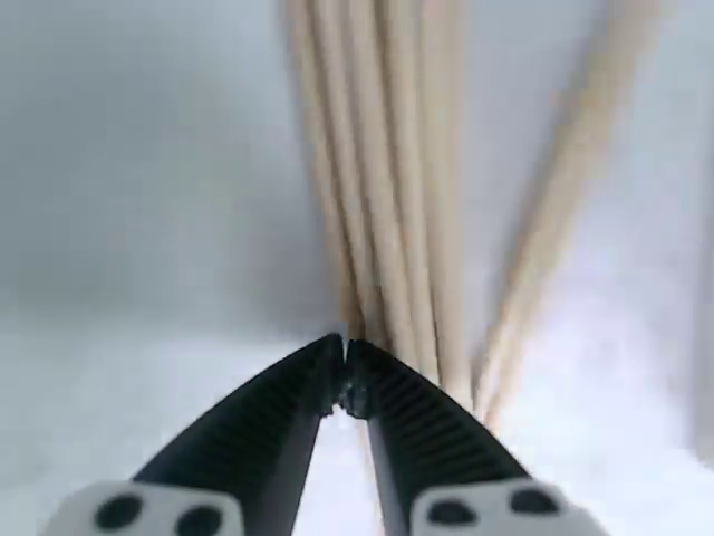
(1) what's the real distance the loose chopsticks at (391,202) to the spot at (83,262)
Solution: About 8.2 centimeters.
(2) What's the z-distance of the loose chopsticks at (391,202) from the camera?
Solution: About 12.8 centimeters.
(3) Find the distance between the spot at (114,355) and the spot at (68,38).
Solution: About 8.2 centimeters.
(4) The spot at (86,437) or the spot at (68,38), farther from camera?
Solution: The spot at (86,437).
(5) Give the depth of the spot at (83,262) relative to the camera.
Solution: About 13.2 centimeters.
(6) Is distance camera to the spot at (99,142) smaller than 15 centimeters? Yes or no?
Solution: Yes.
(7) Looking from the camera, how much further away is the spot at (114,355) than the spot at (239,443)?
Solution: About 5.1 centimeters.
